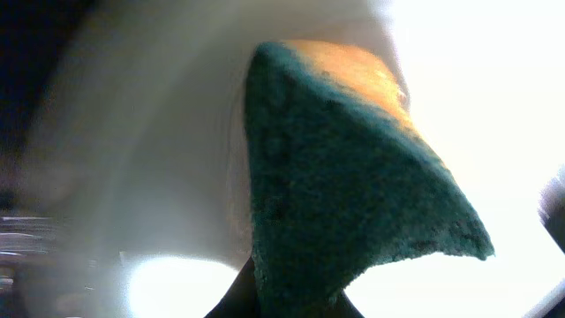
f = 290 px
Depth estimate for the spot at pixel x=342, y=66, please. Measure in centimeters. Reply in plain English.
The depth of the spot at pixel x=342, y=66 is 7.1 cm.
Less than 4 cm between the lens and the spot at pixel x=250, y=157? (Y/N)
N
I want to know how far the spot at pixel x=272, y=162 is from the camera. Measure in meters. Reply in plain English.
In camera coordinates, the spot at pixel x=272, y=162 has a depth of 0.069 m.
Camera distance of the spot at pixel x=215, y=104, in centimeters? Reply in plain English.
The distance from the camera to the spot at pixel x=215, y=104 is 6.7 cm.
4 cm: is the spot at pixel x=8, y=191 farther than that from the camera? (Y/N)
Y
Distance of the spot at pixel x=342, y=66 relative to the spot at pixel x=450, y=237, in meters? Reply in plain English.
The Euclidean distance from the spot at pixel x=450, y=237 to the spot at pixel x=342, y=66 measures 0.050 m.
